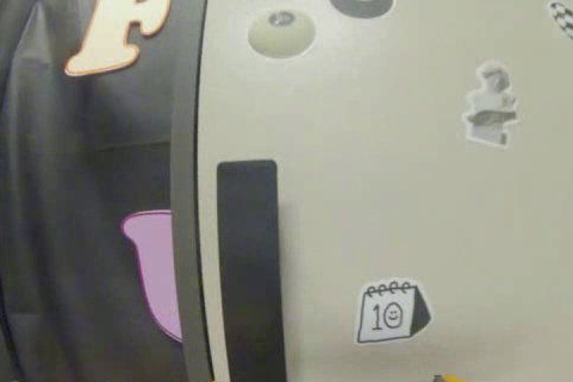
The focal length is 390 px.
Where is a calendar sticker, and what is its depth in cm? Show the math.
Location: (391, 312)
Endpoints: (358, 314), (428, 307)
Span in the image = sqrt((428 - 358)**2 + (314 - 307)**2) = 70 px
Physical span ~ 4.1 cm
Distance from the camera = focal length * physical span / span in the image = 390 * 4.1 / 70 = 22.8 cm
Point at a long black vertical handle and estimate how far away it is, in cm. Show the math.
Location: (251, 285)
Endpoints: (220, 287), (281, 284)
Span in the image = sqrt((281 - 220)**2 + (287 - 284)**2) = 61 px
Physical span ~ 3.2 cm
Distance from the camera = focal length * physical span / span in the image = 390 * 3.2 / 61 = 20.5 cm
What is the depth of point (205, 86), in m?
0.21
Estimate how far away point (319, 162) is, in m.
0.21
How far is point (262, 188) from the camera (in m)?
0.19
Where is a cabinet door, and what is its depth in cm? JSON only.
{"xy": [466, 243], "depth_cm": 21.5}
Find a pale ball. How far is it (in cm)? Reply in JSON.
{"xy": [281, 33], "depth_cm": 21.0}
